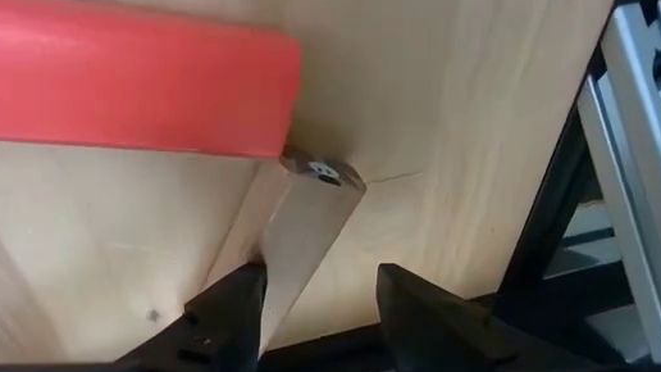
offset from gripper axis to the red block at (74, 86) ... Left by 4.6 cm, up by 5.1 cm.
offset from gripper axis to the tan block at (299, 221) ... Left by 0.6 cm, up by 2.0 cm.
